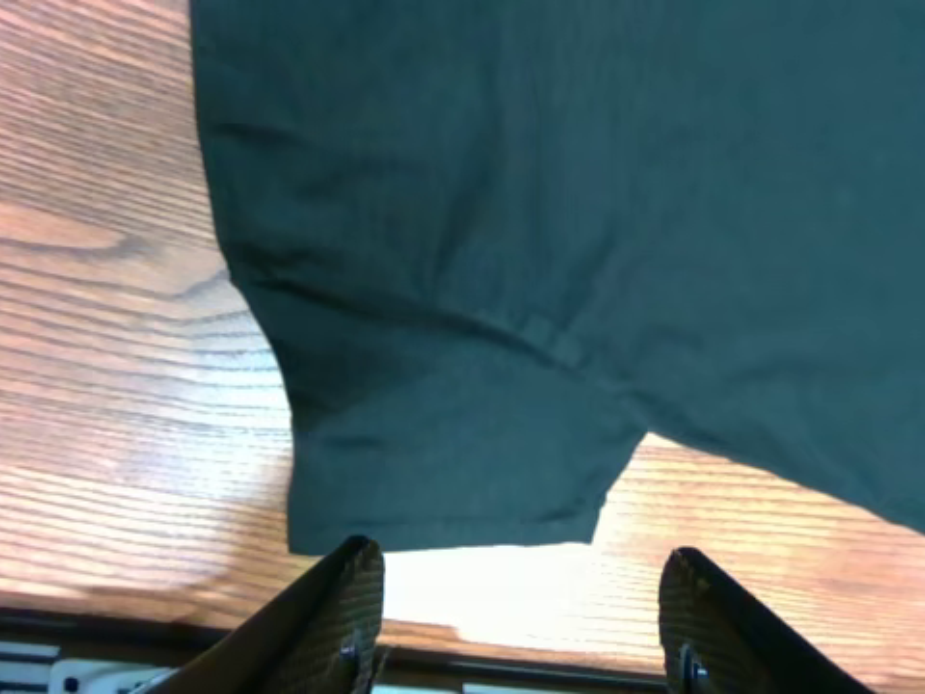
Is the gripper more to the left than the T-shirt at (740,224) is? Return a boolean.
true
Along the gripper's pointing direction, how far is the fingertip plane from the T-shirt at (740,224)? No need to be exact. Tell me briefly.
Roughly 20 cm ahead of the tips.
